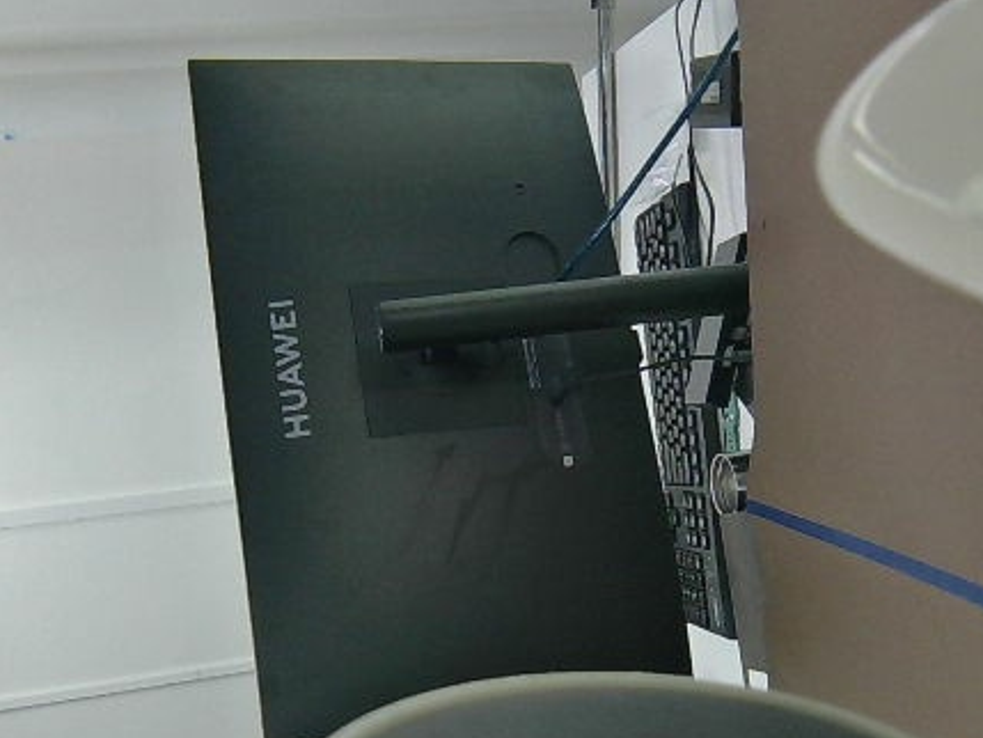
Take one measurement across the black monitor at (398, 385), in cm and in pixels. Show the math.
Physical size ~ 31.1 cm
Opposite edges: (227, 406), (637, 357)
Size in the image = sqrt((637 - 227)**2 + (406 - 357)**2) = 413 px
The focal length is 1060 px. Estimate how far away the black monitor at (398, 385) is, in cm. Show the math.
Depth = focal length * physical size / size in the image = 1060 * 31.1 / 413 = 79.8 cm
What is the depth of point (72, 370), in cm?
234.1
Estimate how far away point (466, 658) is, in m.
0.749
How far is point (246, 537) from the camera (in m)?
0.738
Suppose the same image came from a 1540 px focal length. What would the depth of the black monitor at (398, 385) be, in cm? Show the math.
Depth = focal length * physical size / size in the image = 1540 * 31.1 / 413 = 116.0 cm
